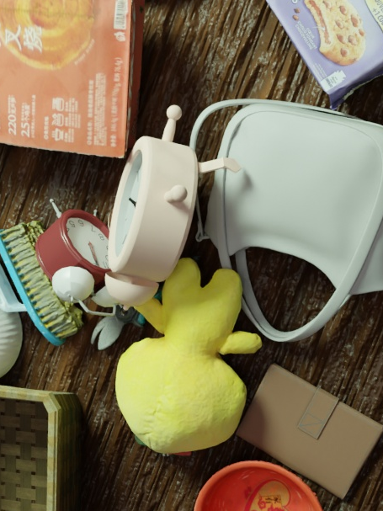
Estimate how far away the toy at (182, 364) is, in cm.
75.2
